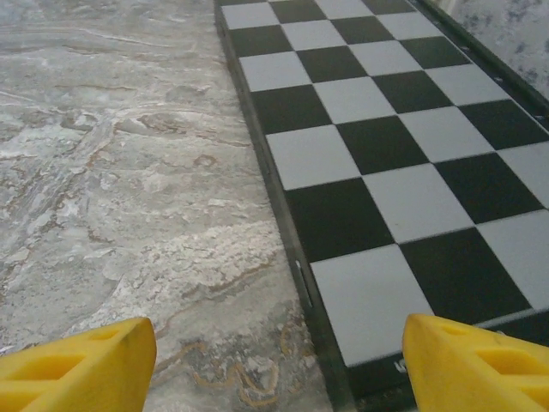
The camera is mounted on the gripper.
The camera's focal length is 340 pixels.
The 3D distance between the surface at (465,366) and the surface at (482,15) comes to 0.456 m.
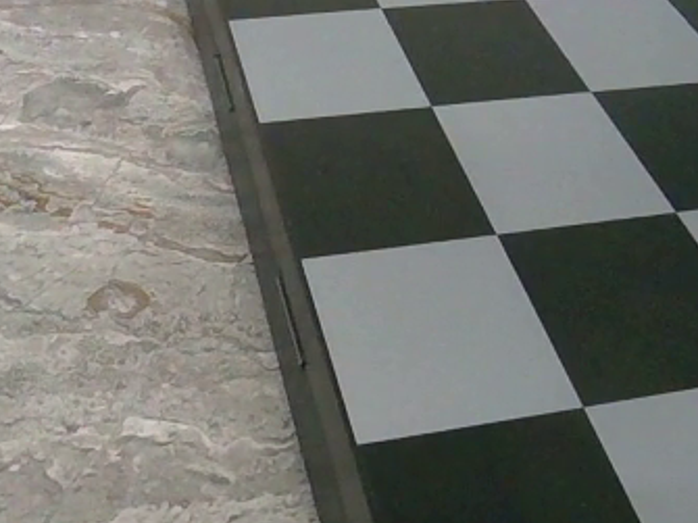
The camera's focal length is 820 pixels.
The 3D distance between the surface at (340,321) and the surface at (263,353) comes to 0.046 m.
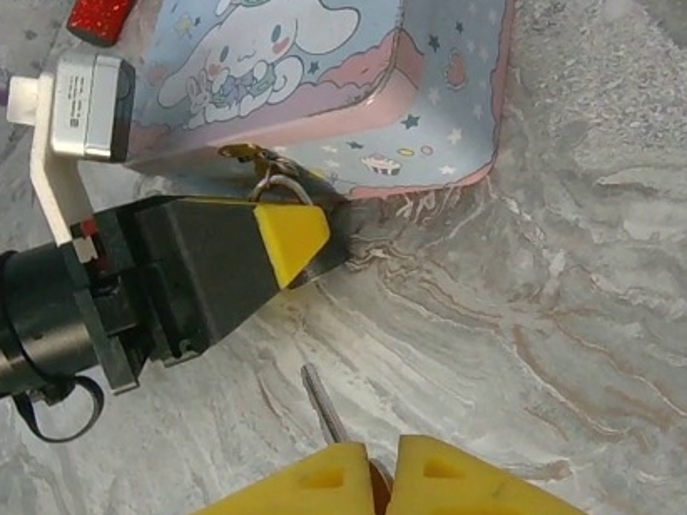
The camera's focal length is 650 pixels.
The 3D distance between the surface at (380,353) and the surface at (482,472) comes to 0.194 m.
